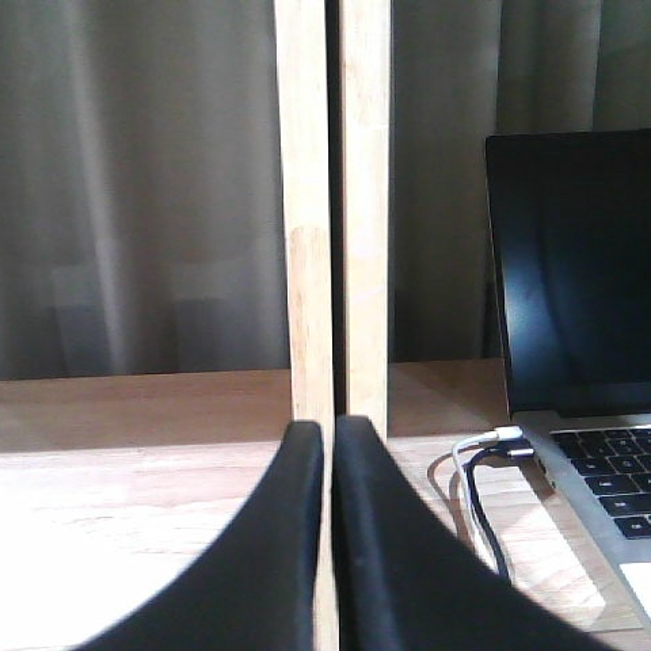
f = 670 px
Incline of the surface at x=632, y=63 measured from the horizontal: 85°
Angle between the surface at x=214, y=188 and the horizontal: 87°
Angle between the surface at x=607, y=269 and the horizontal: 64°
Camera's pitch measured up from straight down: 69°
